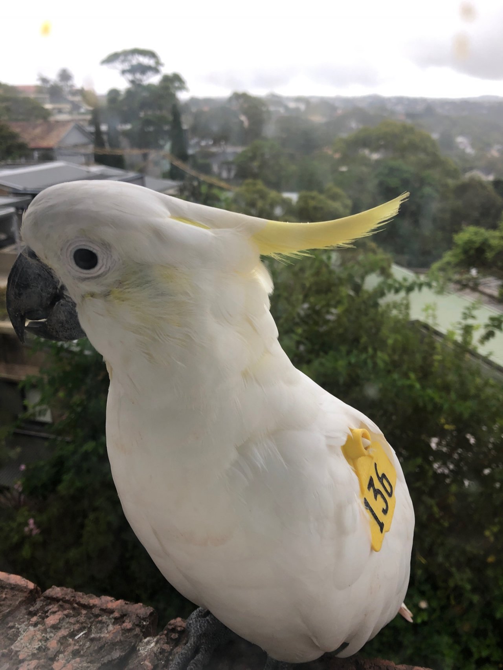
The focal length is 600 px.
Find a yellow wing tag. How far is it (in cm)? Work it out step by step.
Pixel: (373, 482)
Edges: (361, 428), (379, 548)
Span in pixels = √((379 - 361)² + (548 - 428)²) = 121 px
Actual span ≈ 6.5 cm
Distance from the camera = focal length × actual span / span in pixels = 600 × 6.5 / 121 = 32.2 cm
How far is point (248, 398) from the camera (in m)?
0.281
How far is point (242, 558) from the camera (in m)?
0.286
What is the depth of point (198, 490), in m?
0.278
